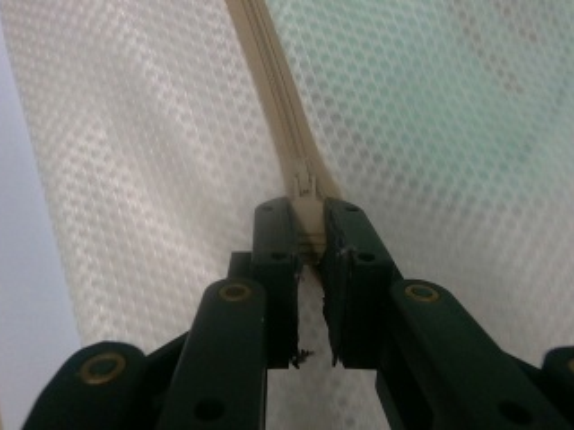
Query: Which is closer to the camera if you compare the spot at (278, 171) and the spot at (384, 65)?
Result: spot at (278, 171)
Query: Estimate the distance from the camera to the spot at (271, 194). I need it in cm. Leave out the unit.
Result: 10.9
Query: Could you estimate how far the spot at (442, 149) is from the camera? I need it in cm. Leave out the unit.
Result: 13.0
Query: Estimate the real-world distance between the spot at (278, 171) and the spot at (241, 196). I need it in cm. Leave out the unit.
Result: 1.3
